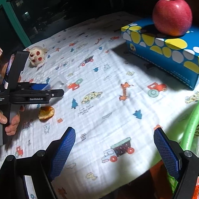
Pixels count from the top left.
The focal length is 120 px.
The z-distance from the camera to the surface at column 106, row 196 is 141mm.
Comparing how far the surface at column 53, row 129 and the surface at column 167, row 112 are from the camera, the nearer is the surface at column 167, row 112.
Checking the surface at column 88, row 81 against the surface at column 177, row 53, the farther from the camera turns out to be the surface at column 88, row 81.
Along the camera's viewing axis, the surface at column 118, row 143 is 188mm out.
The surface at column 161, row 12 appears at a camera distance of 148mm.
